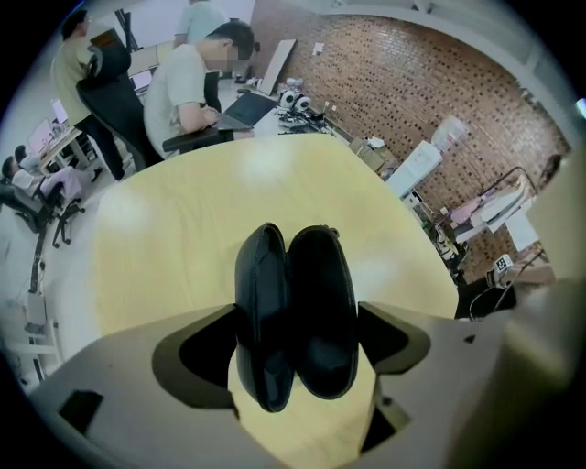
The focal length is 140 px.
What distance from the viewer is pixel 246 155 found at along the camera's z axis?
24.7 centimetres

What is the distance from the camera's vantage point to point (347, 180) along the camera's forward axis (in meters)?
0.280

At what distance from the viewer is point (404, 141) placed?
59.86 inches

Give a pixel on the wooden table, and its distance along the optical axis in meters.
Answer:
(183,229), 0.159 meters

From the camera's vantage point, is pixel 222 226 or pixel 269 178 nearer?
pixel 222 226

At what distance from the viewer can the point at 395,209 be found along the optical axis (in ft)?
0.916

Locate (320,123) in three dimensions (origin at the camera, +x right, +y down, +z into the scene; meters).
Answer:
(0.469, -2.311, 2.328)

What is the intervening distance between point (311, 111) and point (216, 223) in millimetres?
3729

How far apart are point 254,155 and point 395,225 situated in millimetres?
328

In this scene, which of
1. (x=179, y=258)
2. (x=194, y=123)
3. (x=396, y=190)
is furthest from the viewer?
(x=396, y=190)

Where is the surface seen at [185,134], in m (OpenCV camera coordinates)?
(-0.450, -0.415, 0.390)

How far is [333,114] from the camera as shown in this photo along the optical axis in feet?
7.569

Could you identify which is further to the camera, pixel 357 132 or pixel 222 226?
pixel 357 132

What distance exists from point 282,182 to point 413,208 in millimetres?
2479

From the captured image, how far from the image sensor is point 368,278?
194mm

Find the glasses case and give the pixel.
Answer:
(320,274)

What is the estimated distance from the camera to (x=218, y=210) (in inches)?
7.18

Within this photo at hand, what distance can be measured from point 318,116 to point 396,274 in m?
3.437

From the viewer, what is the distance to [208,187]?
0.639 feet
